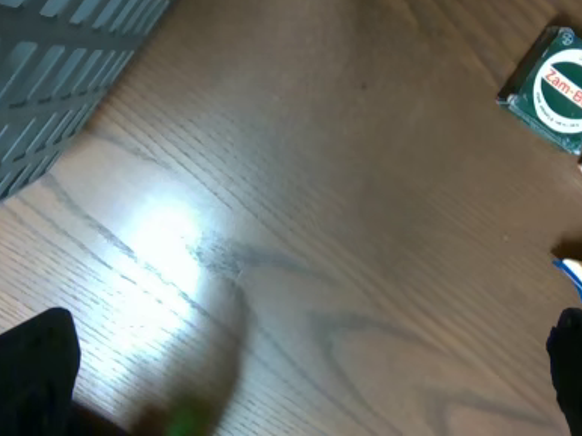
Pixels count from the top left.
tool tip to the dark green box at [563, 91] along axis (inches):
9.7
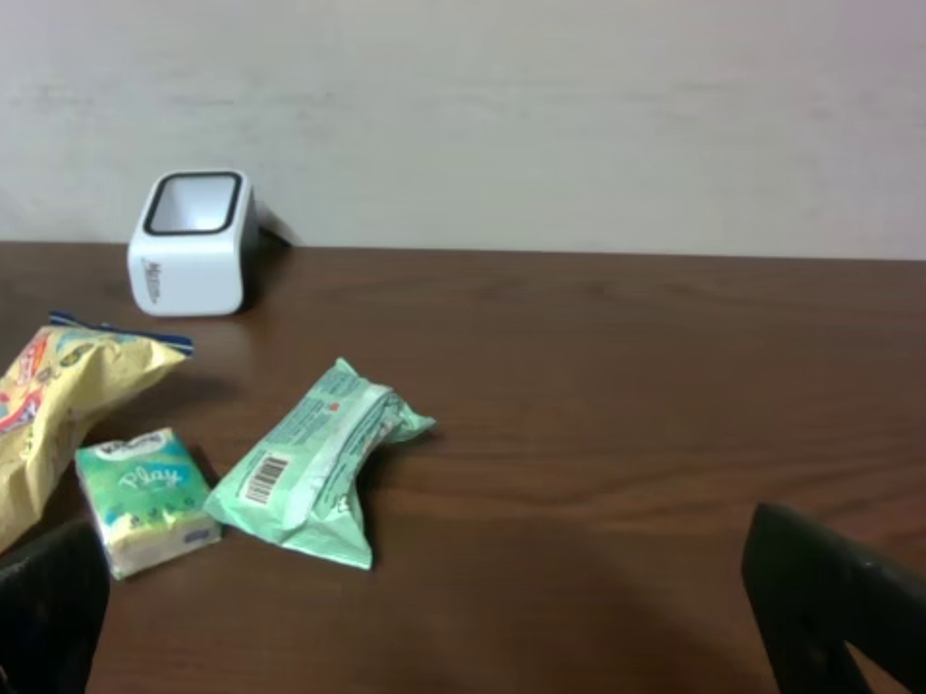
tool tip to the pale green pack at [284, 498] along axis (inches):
6.4
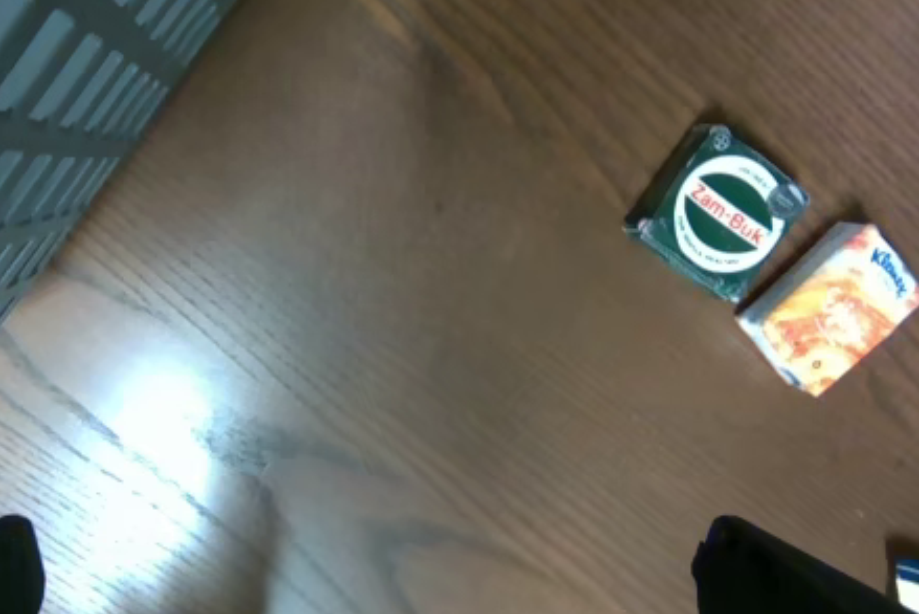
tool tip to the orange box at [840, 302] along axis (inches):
9.0
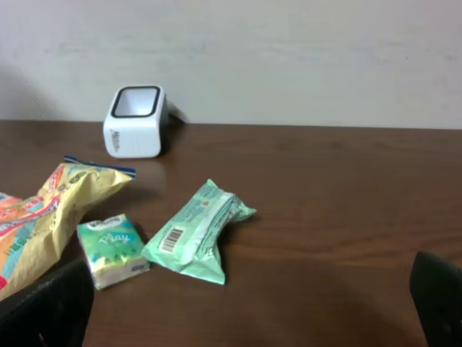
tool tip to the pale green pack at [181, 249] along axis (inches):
6.4
